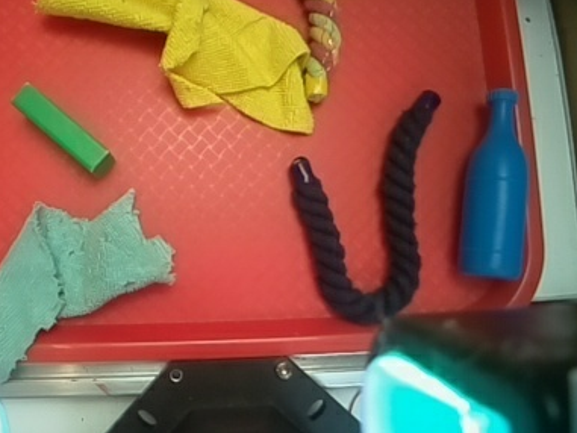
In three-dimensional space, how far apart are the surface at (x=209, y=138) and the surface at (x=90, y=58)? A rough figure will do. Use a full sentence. Going straight from the surface at (x=209, y=138) to the surface at (x=90, y=58) covers 9cm.
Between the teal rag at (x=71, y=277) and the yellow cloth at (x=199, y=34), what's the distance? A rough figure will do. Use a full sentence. distance from the teal rag at (x=71, y=277) to the yellow cloth at (x=199, y=34) is roughly 15cm
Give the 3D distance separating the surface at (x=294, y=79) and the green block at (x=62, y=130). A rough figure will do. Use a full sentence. From the surface at (x=294, y=79) to the green block at (x=62, y=130) it is 14cm.
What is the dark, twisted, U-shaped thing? A piece of rope
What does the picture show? A red tray seen from above holds a yellow cloth, a teal cloth, a green block, a blue bottle, a dark rope and part of a multicoloured rope, with parts of a gripper at the bottom edge.
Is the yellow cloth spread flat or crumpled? It is crumpled, with folds in it.
